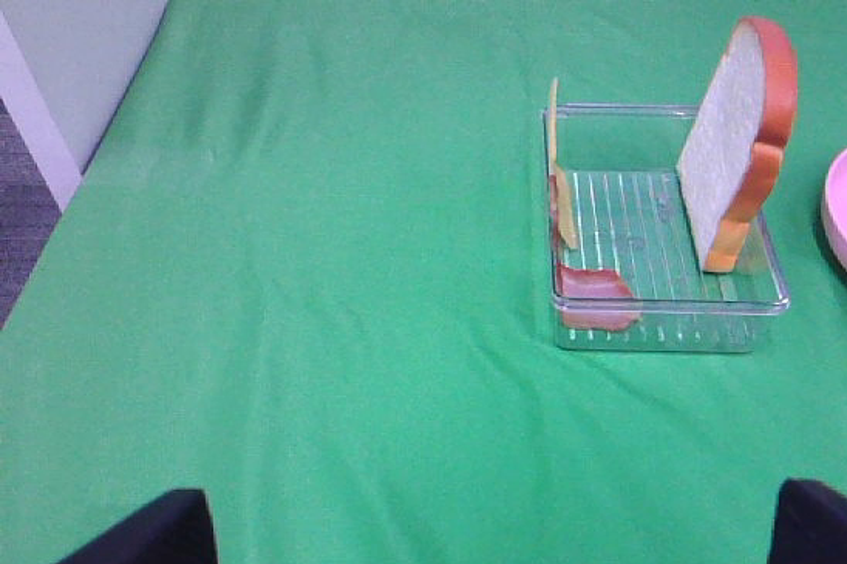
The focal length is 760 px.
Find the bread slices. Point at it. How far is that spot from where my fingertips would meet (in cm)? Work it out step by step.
Where the fingertips would meet: pixel (491, 537), depth: about 12.1 cm
Bread slices: pixel (727, 147), depth: about 47.3 cm
Ahead = object depth - fingertip depth = 47.3 - 12.1 = 35.2 cm
Right of the fingertips: about 14.5 cm
Down from the fingertips: about -14.9 cm
Distance = sqrt(ahead^2 + right^2 + down^2) = sqrt(35.2^2 + 14.5^2 + (-14.9)^2) = 40.9 cm
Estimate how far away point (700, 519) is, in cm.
39.4
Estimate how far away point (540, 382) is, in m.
0.447
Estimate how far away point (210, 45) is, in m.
0.669
